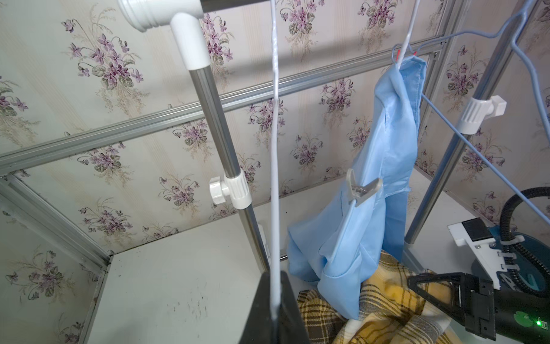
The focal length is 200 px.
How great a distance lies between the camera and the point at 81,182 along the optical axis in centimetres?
53.8

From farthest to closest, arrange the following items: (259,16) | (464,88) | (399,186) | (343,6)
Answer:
(464,88), (343,6), (259,16), (399,186)

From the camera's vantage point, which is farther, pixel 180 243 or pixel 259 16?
pixel 180 243

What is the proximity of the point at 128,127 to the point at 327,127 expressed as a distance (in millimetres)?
562

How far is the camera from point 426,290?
301mm

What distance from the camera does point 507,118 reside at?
0.536 meters

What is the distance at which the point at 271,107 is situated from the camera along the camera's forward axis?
594 mm

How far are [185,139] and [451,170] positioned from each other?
606 millimetres

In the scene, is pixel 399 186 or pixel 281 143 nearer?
pixel 399 186

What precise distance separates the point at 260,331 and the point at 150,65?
1.778 feet

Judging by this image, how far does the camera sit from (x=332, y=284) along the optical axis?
0.230m

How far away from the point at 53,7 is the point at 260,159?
0.529 metres

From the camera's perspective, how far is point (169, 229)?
71.4cm

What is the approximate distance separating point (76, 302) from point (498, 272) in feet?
3.060

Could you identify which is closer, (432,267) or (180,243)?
(432,267)

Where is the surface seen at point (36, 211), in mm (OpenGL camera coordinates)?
(-597, -92, -512)

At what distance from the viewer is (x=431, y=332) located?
0.269 metres

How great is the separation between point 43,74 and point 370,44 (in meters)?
0.766

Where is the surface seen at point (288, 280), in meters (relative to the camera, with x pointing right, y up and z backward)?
(0.005, -0.042, -0.086)

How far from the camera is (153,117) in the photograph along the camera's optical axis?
0.474m

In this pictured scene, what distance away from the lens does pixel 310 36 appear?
0.518 meters

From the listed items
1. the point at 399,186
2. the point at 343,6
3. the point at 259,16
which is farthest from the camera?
the point at 343,6

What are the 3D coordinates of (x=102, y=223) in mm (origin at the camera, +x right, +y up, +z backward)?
(-523, -146, -623)
